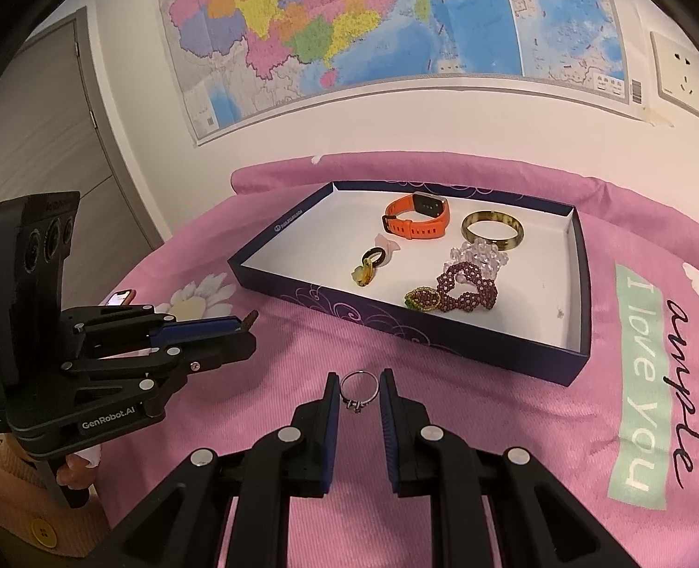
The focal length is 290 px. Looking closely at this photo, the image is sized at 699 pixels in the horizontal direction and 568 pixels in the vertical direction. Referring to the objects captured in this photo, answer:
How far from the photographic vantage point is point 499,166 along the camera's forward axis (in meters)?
0.30

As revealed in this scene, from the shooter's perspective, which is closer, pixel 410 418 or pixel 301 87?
pixel 410 418

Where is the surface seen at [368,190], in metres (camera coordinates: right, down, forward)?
(0.023, -0.117, 0.344)

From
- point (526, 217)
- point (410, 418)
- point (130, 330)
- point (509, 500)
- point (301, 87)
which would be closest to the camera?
point (509, 500)

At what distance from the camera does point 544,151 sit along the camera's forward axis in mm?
259

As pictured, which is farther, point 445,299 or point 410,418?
point 445,299

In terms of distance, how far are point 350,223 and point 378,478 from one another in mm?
256

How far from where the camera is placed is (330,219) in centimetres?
33.6

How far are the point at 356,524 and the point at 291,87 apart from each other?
0.56 meters

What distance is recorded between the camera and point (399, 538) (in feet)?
0.29

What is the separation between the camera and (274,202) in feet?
1.40

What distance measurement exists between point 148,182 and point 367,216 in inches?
51.35

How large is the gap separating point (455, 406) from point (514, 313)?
0.271ft

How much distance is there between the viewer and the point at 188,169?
76.8 cm

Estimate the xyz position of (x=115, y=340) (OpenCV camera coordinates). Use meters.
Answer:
(-0.141, 0.029, 0.126)

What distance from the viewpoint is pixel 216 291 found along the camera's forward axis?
0.28 m

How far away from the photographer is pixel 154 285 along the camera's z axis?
1.132 ft
